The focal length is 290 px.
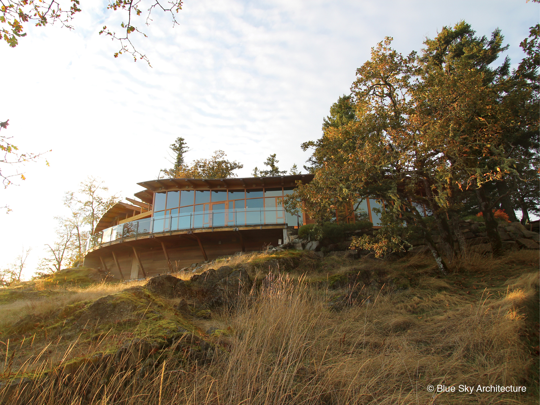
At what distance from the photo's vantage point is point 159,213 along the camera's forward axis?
1759cm

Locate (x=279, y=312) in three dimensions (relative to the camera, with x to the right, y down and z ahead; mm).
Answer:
(152, 1722, 4582)

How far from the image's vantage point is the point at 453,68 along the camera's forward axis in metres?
11.1

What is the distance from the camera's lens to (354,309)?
6.12 metres

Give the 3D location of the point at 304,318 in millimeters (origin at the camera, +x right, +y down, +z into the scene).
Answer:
(562, 1919, 4836)

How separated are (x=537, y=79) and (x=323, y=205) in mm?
7579

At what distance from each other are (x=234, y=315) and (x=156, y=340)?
6.45 ft

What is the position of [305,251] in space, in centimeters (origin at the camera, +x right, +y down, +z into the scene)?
(146, 203, 1202)

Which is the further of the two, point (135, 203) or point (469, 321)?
point (135, 203)

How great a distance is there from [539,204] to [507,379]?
2459 centimetres

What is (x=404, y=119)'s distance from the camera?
10.2 meters

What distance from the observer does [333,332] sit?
452cm

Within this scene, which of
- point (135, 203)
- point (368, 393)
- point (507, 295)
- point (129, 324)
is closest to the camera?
point (368, 393)

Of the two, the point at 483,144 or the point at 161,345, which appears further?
the point at 483,144

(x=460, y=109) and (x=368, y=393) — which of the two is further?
(x=460, y=109)

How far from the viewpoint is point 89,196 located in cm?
2556

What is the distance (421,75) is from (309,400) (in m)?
11.0

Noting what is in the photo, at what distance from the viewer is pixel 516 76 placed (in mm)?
11141

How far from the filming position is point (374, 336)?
191 inches

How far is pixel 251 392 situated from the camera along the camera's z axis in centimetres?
305

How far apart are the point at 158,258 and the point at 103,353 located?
15215mm

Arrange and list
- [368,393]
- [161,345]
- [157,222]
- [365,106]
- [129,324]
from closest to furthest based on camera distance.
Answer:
[368,393], [161,345], [129,324], [365,106], [157,222]

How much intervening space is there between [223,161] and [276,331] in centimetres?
2470
